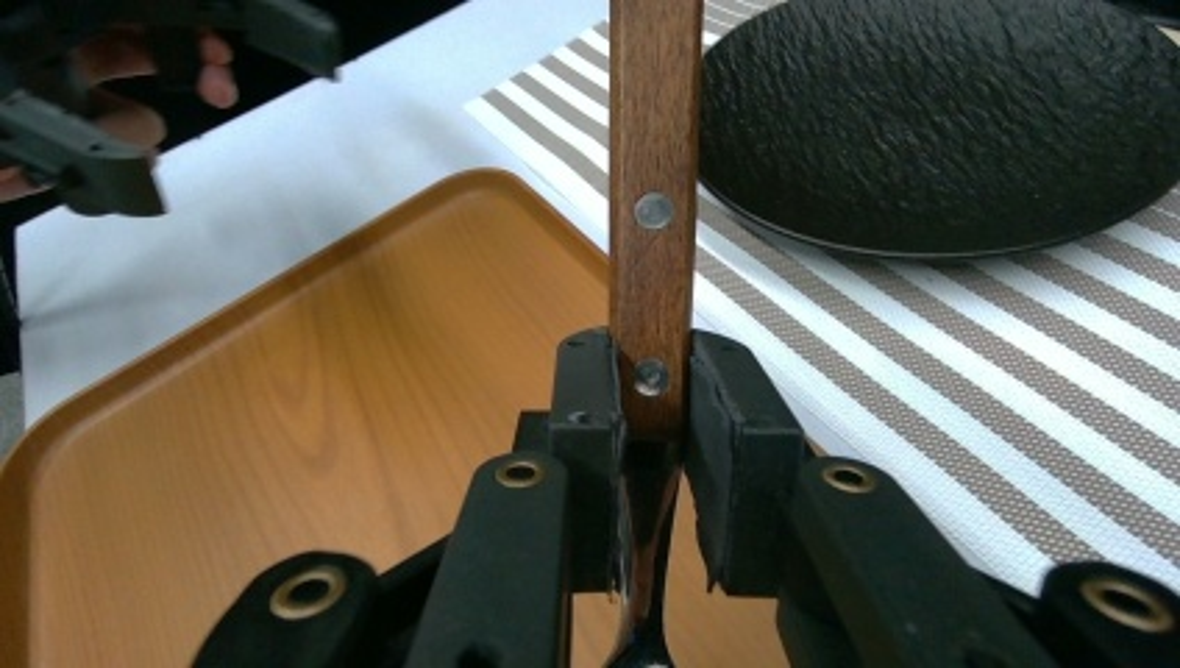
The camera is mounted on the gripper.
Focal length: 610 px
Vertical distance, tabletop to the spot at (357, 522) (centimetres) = 0.0
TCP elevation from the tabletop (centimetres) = 10.5
